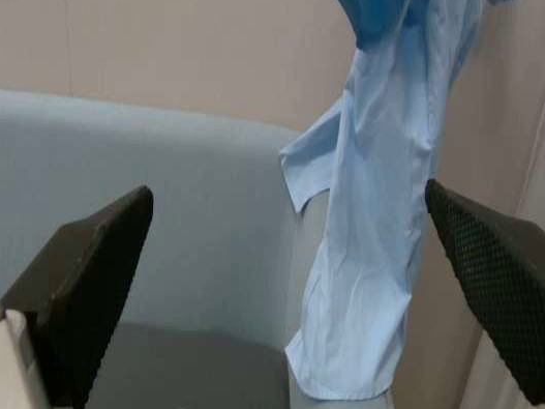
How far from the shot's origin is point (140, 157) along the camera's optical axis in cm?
71.6

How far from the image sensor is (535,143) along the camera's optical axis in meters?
0.784

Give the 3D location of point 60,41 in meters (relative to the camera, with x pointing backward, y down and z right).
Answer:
(-0.755, -0.283, -0.494)

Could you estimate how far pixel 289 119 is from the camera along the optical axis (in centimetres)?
79.9

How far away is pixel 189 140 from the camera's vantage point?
71.9 cm

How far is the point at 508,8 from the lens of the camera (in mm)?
722

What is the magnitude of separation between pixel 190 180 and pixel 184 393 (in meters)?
0.320

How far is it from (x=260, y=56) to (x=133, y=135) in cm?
31.0

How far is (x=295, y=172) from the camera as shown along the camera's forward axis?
707mm

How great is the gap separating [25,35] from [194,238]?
0.532 m

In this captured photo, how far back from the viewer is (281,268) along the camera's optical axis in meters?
0.762

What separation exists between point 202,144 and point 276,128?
16.7 cm

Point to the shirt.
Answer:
[379,206]

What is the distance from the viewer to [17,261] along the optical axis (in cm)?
76.9

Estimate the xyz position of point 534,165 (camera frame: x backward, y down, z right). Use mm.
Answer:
(-792, -68, 605)
